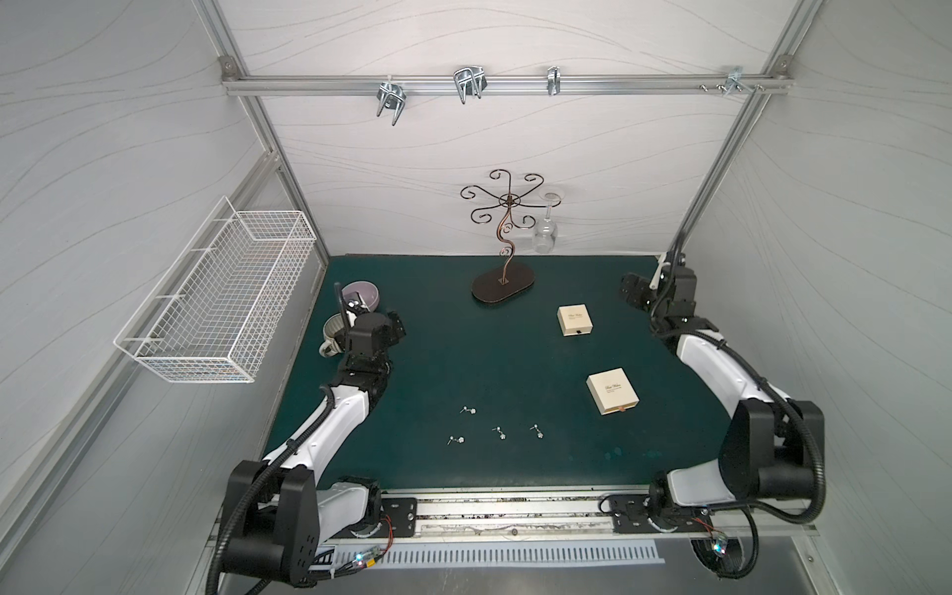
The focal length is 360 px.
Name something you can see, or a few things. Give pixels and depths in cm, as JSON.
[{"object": "metal rail hook", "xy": [554, 83], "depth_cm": 80.7}, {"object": "bronze scroll stand rod", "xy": [512, 253], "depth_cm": 107.3}, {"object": "aluminium cross rail", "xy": [496, 84], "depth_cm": 80.9}, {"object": "white wire basket", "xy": [260, 262], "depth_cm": 78.3}, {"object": "dark oval stand base", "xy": [494, 284], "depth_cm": 114.3}, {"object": "metal rail bracket", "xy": [735, 79], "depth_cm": 78.7}]
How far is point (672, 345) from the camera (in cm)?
64.8
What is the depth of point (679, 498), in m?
0.630
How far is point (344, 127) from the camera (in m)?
0.929
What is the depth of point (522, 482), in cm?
79.5
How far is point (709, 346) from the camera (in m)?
0.578
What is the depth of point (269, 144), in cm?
92.0
